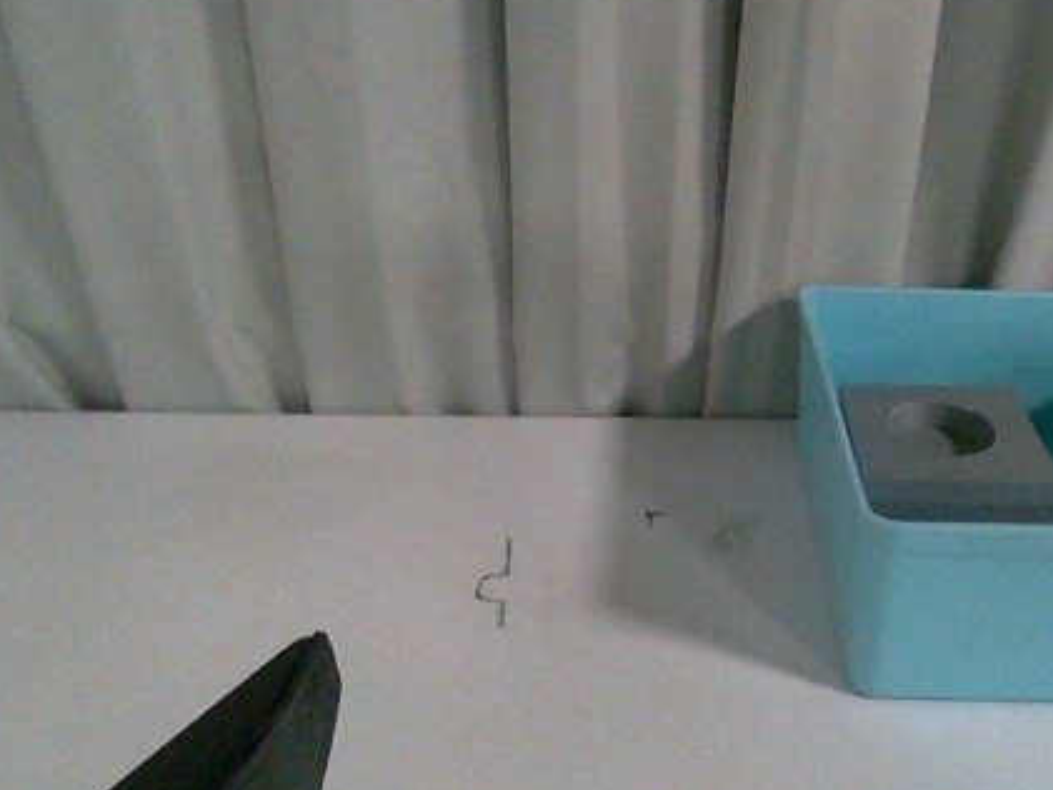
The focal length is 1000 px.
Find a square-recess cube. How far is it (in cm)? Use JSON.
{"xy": [946, 453], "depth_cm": 47.5}
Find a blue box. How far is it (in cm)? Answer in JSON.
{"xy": [1001, 611], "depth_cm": 41.3}
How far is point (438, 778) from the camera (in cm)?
41.1
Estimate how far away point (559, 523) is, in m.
0.558
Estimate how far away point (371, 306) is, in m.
0.600
